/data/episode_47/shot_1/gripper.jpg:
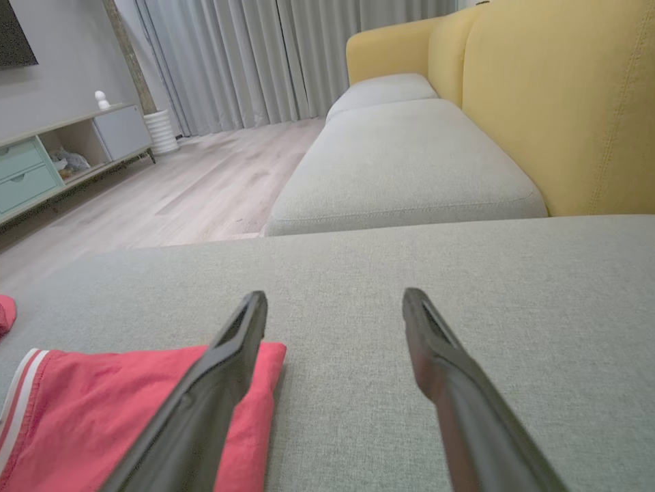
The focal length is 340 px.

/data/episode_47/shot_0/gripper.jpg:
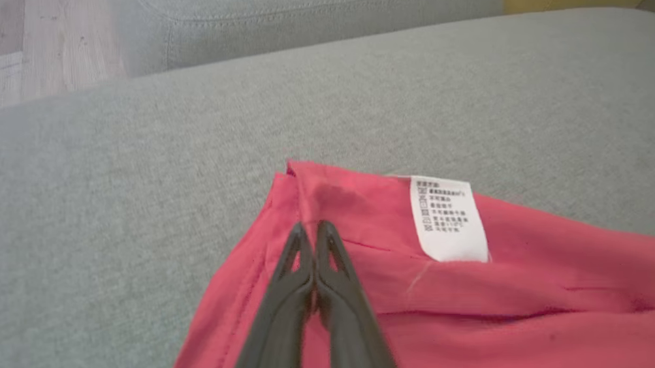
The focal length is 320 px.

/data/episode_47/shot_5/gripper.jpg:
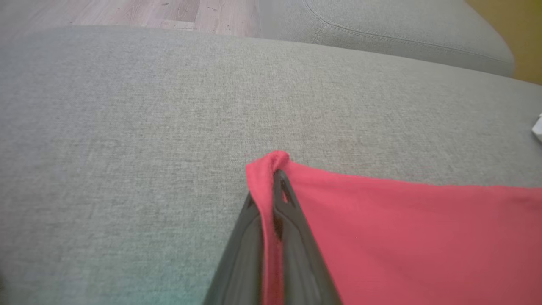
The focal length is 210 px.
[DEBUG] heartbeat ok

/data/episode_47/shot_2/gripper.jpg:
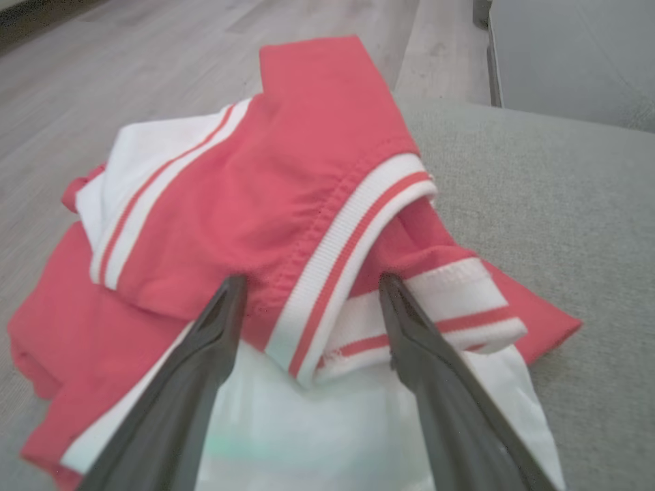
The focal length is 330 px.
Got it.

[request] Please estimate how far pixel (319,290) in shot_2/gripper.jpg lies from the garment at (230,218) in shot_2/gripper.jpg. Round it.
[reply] roughly 0.04 meters
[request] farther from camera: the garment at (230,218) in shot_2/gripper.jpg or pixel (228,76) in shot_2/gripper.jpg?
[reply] Pixel (228,76) in shot_2/gripper.jpg, by depth.
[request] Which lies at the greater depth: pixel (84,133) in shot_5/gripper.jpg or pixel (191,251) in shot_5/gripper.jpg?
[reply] I think pixel (84,133) in shot_5/gripper.jpg.
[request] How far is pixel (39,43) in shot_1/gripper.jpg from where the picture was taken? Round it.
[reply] Somewhere near 2.47 meters.
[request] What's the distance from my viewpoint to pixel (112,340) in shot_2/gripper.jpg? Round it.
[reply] Somewhere near 0.12 meters.
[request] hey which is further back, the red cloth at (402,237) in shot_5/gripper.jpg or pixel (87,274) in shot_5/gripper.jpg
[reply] That's the red cloth at (402,237) in shot_5/gripper.jpg.
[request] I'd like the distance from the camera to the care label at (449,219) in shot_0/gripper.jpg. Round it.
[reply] Around 0.14 meters.
